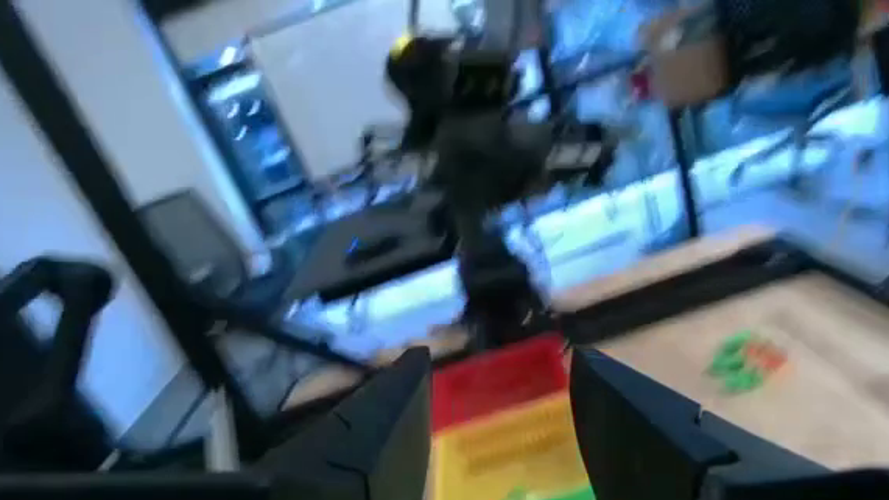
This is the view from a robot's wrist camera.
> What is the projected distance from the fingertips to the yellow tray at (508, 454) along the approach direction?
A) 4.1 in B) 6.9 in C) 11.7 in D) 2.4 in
C
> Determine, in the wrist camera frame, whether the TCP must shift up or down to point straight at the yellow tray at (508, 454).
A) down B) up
A
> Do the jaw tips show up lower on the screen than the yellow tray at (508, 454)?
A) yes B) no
B
